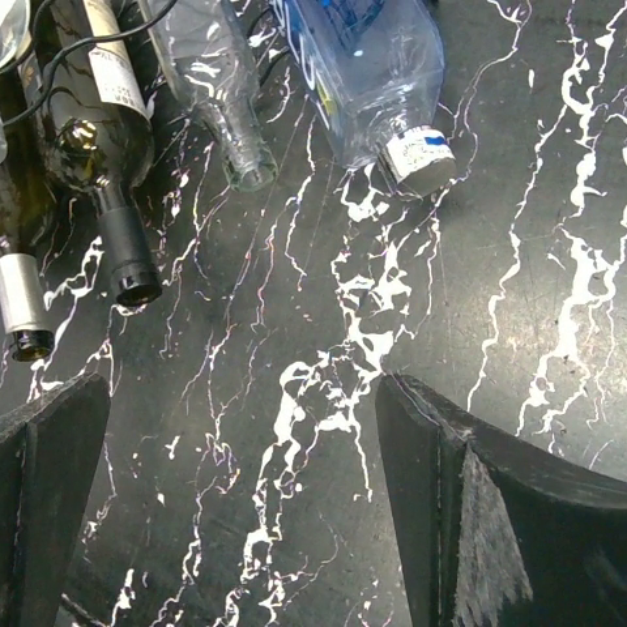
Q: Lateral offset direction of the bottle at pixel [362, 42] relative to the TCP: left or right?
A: Right
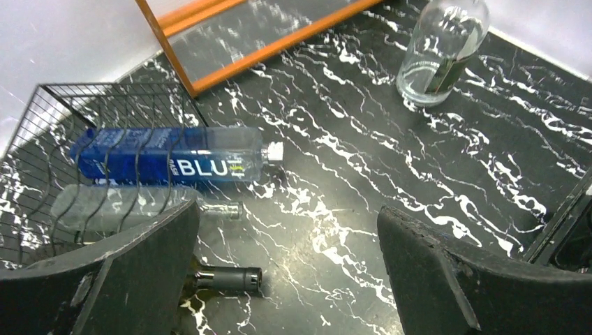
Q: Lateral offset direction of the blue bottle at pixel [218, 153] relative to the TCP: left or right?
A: Left
